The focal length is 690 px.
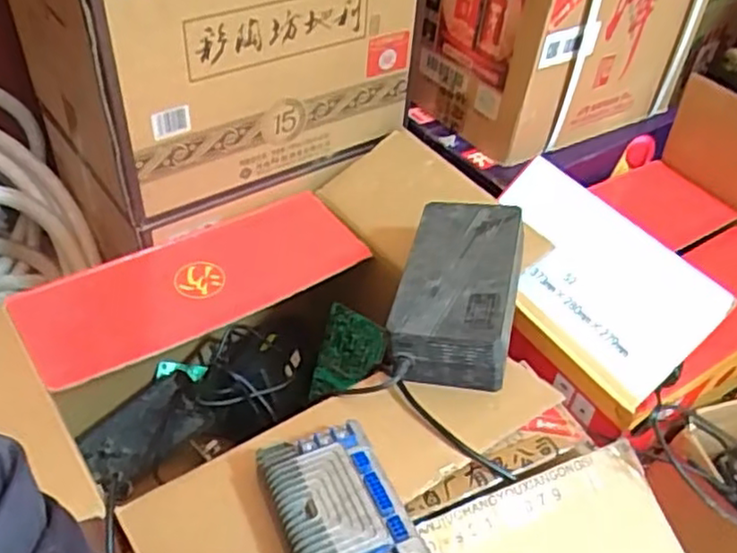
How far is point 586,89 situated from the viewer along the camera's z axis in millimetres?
849

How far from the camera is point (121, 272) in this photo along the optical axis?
74.5cm

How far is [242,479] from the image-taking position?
1.865 feet

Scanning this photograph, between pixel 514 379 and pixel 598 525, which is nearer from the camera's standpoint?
pixel 598 525

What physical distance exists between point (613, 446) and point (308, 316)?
44.1 cm

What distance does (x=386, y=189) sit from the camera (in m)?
0.821

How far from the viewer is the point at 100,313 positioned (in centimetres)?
70.3

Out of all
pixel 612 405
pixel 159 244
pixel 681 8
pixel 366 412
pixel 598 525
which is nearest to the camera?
pixel 598 525

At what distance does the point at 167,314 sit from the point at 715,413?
61.7 centimetres

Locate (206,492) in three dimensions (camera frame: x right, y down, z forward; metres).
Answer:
(-0.132, 0.176, 0.563)

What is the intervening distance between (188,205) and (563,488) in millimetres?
486

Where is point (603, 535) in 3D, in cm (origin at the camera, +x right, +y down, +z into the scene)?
(18.4, 20.3, 54.5)

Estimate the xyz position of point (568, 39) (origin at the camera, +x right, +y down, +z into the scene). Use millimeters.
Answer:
(222, -264, 769)

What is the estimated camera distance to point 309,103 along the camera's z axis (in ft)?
2.575

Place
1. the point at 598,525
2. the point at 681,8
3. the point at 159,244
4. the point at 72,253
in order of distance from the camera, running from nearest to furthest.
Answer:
1. the point at 598,525
2. the point at 159,244
3. the point at 681,8
4. the point at 72,253

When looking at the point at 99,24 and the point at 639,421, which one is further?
the point at 639,421

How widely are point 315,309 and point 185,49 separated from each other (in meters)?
0.366

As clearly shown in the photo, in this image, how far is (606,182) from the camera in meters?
0.927

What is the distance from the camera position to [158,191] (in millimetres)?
734

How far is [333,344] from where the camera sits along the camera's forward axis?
0.853 m

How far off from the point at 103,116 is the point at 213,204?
162 millimetres

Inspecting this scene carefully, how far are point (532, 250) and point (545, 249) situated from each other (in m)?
0.014

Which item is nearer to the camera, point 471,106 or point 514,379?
point 514,379
